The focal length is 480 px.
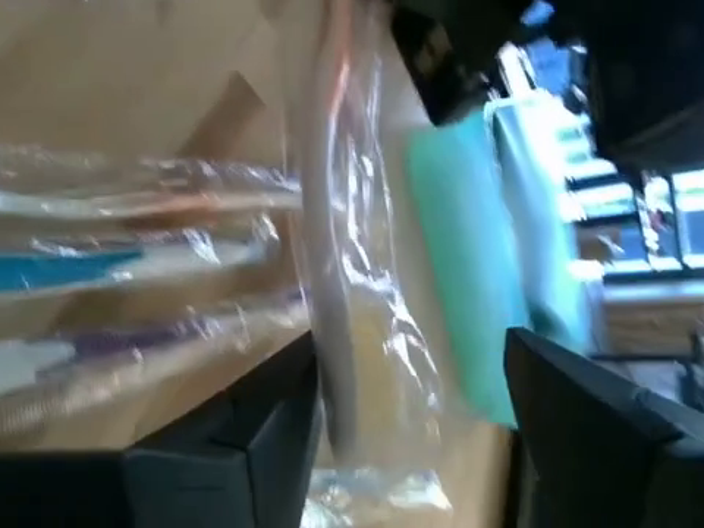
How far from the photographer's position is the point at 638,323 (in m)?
4.33

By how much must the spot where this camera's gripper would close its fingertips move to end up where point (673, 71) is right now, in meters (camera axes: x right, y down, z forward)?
(0.076, -0.074, 0.022)

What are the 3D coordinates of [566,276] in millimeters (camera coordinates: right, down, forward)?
(245, 14, 526)

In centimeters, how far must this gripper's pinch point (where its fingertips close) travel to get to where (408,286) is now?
21.9

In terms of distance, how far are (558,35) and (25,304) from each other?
192mm

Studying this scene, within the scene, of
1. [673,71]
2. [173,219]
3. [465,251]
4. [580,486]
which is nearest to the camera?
[580,486]

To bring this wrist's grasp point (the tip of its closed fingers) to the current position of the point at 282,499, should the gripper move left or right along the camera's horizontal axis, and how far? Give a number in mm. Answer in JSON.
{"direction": "left", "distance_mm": 28}

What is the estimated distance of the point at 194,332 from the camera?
0.617 feet

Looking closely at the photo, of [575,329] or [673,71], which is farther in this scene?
[575,329]

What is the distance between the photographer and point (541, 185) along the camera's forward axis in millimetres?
483

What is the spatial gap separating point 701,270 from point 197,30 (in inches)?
207.53

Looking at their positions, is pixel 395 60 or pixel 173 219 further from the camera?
pixel 395 60

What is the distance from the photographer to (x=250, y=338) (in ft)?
0.69

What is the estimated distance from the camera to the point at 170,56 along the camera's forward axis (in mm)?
194

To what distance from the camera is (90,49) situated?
6.62 inches

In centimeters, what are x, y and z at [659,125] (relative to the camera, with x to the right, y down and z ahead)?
(9.1, -4.1, 13.5)

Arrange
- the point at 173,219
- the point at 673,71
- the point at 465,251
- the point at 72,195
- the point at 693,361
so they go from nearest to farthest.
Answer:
1. the point at 673,71
2. the point at 72,195
3. the point at 173,219
4. the point at 465,251
5. the point at 693,361

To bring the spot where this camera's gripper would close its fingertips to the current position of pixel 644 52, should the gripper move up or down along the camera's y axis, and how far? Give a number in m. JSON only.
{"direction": "up", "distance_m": 0.083}

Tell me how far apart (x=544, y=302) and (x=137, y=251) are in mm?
449

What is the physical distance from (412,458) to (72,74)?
0.902 feet

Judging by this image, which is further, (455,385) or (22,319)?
(455,385)

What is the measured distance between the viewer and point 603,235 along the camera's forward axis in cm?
392.7

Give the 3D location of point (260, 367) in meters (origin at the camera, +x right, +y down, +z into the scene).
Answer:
(-0.016, 0.018, 0.084)

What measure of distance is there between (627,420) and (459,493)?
0.34m

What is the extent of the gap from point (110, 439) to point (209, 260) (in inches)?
2.78

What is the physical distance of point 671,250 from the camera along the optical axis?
4.25 m

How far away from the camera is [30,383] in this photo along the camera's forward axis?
0.14 m
